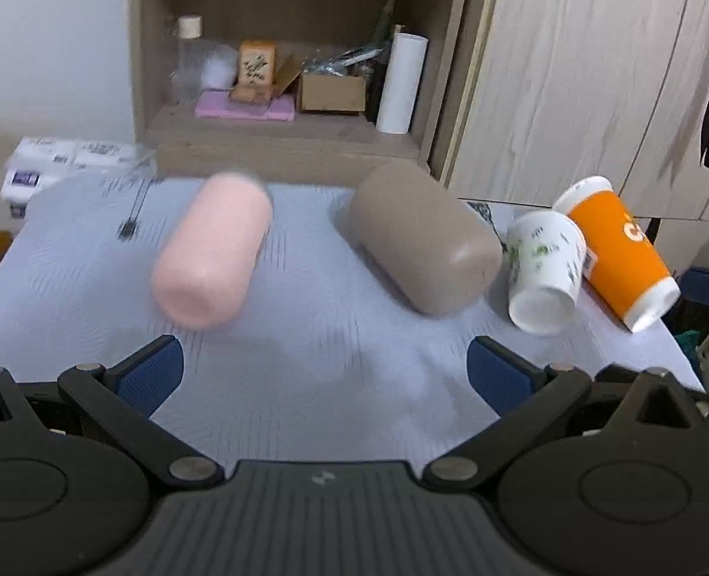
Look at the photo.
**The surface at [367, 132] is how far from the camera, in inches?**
28.6 in

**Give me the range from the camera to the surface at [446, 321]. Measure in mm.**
315 mm

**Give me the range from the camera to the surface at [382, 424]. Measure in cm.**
24.5 cm

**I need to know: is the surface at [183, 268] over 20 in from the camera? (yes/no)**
no

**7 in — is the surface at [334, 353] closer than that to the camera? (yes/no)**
no

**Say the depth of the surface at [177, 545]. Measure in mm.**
46 mm

